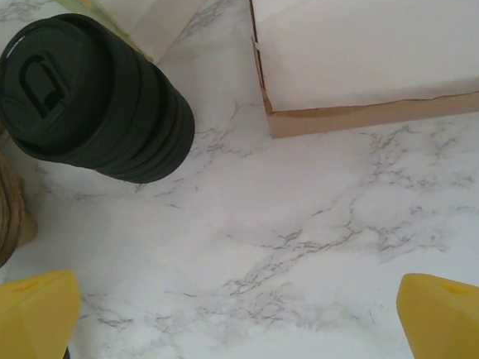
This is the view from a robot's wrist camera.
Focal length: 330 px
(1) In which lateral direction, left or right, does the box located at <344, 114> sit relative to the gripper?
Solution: Easy: right.
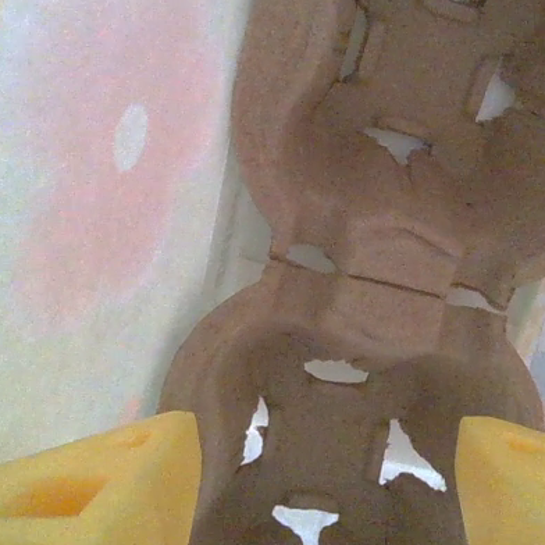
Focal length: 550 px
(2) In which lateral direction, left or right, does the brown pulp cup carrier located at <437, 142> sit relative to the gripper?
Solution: Easy: right.
